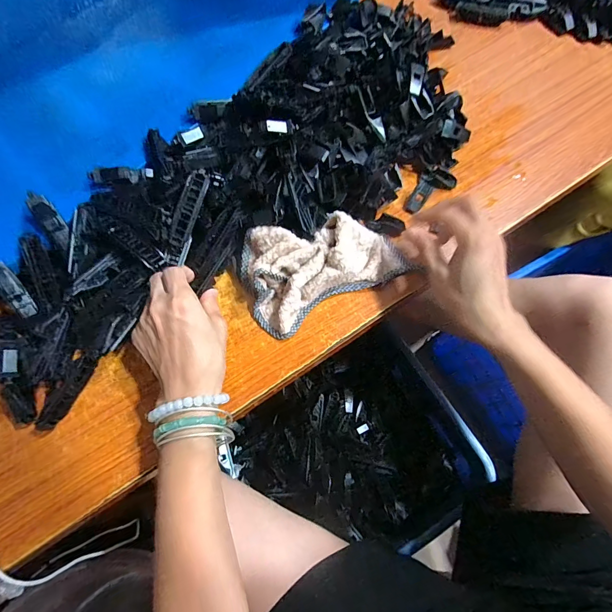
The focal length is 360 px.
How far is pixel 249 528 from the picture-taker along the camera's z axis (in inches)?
16.56

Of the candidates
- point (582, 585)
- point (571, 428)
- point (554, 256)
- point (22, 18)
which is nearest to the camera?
point (571, 428)

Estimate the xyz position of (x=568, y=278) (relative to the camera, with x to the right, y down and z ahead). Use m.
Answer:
(0.293, -0.031, 0.406)

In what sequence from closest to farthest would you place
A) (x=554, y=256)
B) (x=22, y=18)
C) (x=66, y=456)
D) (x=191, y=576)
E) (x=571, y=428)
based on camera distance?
(x=191, y=576) → (x=571, y=428) → (x=66, y=456) → (x=22, y=18) → (x=554, y=256)

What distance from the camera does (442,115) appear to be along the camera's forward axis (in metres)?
0.437

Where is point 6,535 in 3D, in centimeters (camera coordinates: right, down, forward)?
(-24.6, 18.8, 29.8)

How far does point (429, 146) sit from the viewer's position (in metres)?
0.421

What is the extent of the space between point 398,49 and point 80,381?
19.89 inches

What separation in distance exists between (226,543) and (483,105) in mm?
551

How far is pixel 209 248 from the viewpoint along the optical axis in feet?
1.179

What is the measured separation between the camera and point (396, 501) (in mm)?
576

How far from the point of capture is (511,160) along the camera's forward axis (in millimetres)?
434

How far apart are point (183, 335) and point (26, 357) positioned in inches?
6.30

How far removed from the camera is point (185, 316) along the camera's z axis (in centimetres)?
29.0

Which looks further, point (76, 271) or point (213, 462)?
point (76, 271)

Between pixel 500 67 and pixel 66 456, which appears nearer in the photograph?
pixel 66 456

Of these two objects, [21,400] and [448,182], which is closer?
[21,400]

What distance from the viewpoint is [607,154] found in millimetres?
431

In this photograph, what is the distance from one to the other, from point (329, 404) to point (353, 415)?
0.046 meters

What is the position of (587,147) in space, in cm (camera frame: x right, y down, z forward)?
(33.9, -19.1, 43.9)

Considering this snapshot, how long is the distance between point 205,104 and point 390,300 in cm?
28.6

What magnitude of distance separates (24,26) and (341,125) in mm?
444

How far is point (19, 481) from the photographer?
31.4cm
